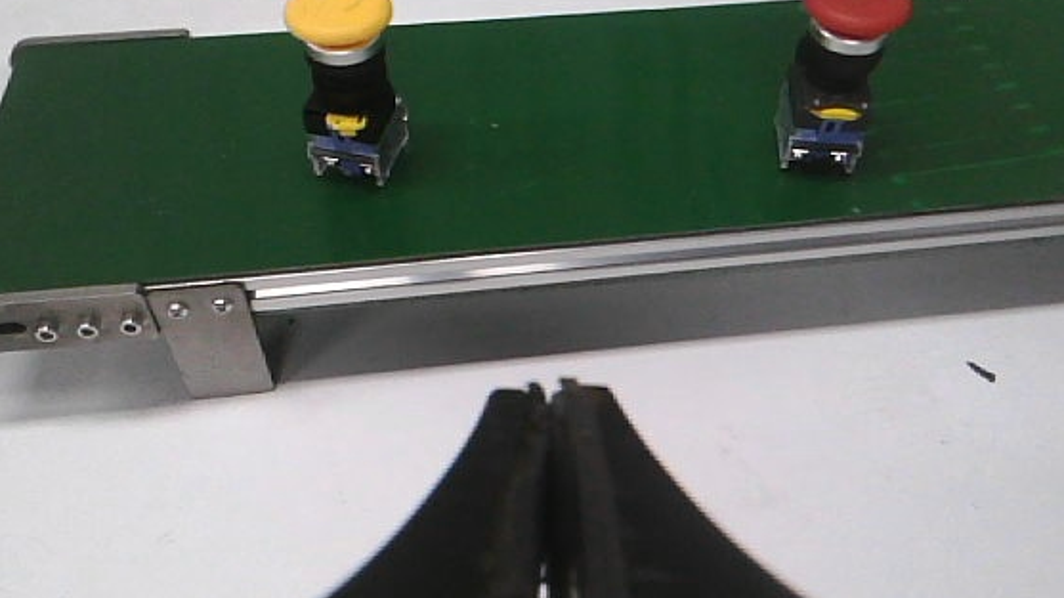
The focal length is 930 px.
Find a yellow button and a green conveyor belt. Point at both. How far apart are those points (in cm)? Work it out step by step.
Yellow button: at (337, 14), depth ~ 32.2 cm
Green conveyor belt: at (146, 161), depth ~ 37.7 cm
Gap across the image ~ 10.0 cm
Depth gap = 37.7 - 32.2 = 5.5 cm
Straight-line distance = sqrt(gap across the image**2 + depth gap**2) = sqrt(10.0**2 + 5.5**2) = 11.4 cm
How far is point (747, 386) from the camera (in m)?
0.392
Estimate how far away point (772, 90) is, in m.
0.415
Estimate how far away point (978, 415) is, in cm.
38.5
